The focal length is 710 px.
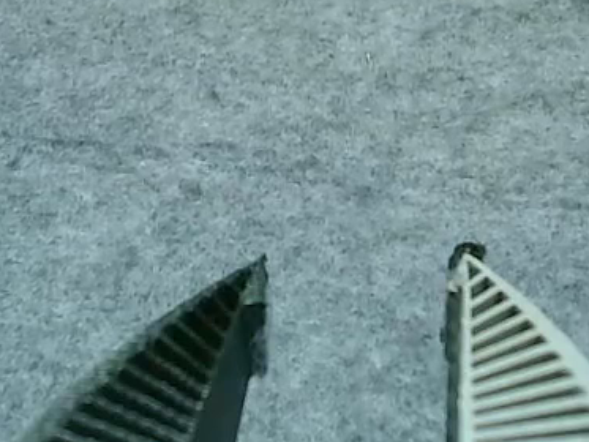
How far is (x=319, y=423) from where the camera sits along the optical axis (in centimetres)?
18.7

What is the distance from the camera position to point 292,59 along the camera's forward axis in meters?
0.228

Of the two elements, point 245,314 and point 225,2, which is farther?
point 225,2

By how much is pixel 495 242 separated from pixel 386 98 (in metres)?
0.055

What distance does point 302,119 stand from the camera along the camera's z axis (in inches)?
8.65

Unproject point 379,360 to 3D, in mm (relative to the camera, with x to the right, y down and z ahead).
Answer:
(22, 37, 190)

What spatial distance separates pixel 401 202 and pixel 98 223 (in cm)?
9.1

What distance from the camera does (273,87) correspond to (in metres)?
0.225

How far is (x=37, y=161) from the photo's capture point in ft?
0.748

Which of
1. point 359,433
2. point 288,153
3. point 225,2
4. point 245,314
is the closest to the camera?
point 245,314

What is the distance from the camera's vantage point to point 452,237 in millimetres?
199

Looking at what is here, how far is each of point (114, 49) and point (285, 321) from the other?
11.2cm

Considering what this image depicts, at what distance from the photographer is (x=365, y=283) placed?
198 millimetres

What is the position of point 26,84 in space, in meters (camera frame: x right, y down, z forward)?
(-0.091, -0.046, 0.240)

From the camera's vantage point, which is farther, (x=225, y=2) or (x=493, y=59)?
(x=225, y=2)

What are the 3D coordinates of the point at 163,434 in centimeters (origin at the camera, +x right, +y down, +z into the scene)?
(-1.7, 2.7, 9.2)

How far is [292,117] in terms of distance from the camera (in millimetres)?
220

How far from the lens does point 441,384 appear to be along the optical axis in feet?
0.611

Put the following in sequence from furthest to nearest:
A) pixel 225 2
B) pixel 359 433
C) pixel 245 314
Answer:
pixel 225 2 > pixel 359 433 > pixel 245 314

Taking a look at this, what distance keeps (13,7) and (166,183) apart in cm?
9.7

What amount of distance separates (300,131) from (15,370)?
0.108 metres

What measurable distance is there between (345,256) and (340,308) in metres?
0.015
